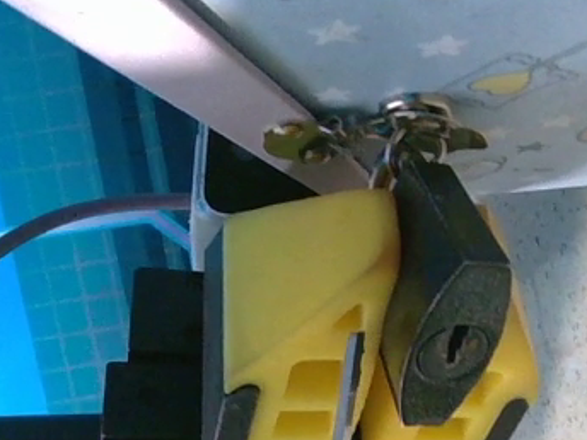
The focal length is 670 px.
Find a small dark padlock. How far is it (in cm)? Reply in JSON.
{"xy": [449, 297], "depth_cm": 9.1}
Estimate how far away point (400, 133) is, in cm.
11.2
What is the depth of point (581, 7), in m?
0.08
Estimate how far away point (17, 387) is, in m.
0.75
